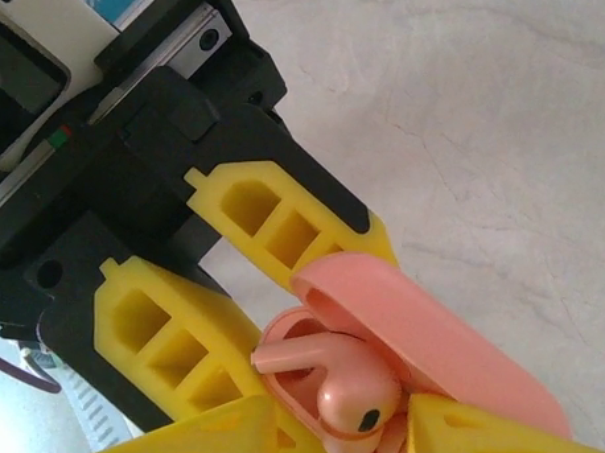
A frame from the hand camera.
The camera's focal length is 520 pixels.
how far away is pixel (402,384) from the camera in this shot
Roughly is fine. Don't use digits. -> nine centimetres
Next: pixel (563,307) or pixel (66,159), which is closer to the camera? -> pixel (66,159)
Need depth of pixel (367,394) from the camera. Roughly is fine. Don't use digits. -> nine centimetres
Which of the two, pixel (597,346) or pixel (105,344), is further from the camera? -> pixel (597,346)
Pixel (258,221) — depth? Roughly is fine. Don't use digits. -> twelve centimetres
